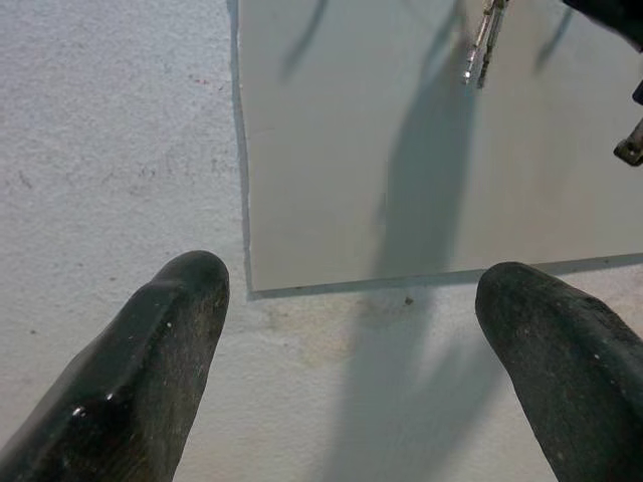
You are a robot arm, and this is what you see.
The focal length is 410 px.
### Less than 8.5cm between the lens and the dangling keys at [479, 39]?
no

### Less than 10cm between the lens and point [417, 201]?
no

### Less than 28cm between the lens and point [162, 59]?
yes

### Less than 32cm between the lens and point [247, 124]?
yes

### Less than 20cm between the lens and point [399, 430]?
no

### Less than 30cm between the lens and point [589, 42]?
yes

